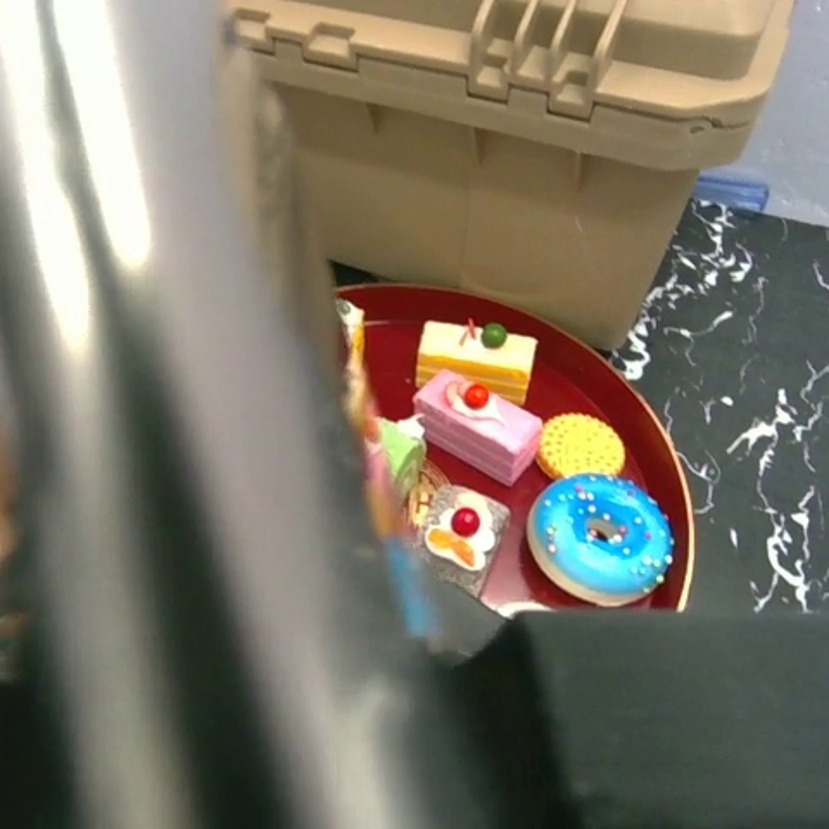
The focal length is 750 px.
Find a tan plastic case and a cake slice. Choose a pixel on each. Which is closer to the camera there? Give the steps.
Tan plastic case: pixel (515, 125), depth: about 35.5 cm
Cake slice: pixel (479, 423), depth: about 39.7 cm
Compare the depths: 35.5 < 39.7
Closer: tan plastic case
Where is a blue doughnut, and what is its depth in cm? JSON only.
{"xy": [596, 522], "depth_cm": 36.5}
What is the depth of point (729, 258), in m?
0.521
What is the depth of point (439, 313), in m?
0.485
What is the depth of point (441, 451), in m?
0.429
